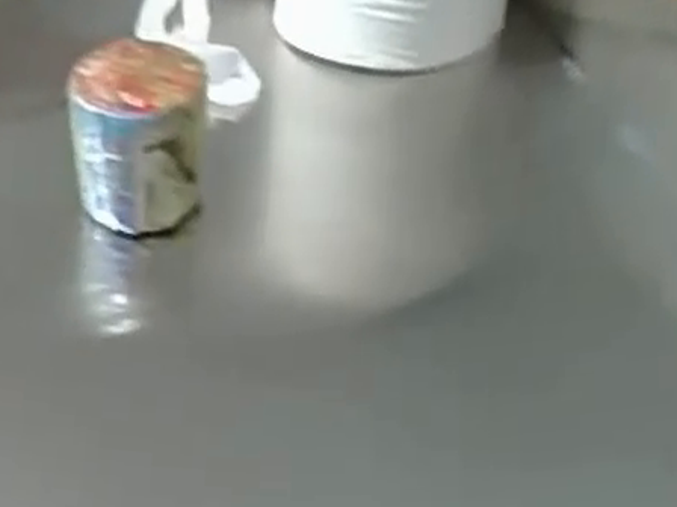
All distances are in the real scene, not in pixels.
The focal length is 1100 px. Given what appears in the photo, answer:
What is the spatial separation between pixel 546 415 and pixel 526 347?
0.080m

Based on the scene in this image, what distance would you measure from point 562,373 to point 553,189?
21.5 cm

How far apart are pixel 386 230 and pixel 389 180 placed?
47 millimetres

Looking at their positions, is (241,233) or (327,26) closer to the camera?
(241,233)

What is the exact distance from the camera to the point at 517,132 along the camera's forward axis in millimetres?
917

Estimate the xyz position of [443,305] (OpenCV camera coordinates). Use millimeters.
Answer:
(95, 49, 1072)

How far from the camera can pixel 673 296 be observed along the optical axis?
0.952 m

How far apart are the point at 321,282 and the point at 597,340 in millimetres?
254

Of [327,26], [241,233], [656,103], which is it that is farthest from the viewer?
[327,26]

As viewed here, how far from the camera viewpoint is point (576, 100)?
0.905 m

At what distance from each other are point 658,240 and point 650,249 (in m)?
0.014

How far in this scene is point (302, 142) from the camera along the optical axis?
2.982 ft

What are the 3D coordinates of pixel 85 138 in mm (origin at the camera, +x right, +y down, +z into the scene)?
(-153, -71, 653)

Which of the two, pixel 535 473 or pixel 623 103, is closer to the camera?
pixel 623 103

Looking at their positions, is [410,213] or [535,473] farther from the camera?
[535,473]

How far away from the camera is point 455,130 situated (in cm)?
91.5

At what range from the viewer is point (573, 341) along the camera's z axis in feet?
3.457

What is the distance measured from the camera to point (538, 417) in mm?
1112

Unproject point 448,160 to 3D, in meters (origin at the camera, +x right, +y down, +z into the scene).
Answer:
(0.085, -0.076, 0.930)

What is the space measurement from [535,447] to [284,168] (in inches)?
16.02

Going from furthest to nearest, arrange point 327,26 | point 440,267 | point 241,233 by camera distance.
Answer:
point 327,26, point 440,267, point 241,233

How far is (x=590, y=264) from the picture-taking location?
97.5cm

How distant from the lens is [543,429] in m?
1.115
